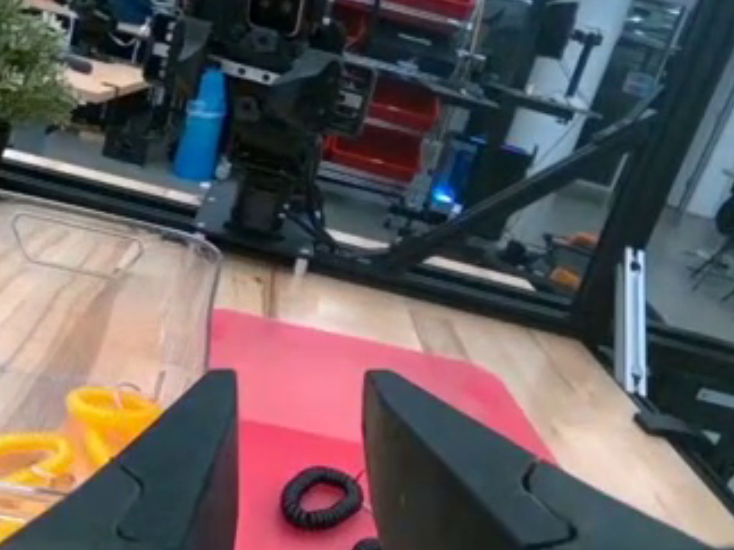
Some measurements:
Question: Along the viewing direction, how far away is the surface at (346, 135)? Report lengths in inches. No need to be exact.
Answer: 23 in

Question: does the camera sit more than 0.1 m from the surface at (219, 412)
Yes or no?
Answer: No

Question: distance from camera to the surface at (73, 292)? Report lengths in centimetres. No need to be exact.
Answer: 54 cm

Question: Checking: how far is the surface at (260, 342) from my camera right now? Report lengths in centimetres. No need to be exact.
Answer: 45 cm

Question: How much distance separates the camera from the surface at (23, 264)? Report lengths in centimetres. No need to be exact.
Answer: 52 cm

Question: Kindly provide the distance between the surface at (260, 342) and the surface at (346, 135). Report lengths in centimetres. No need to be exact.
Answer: 20 cm

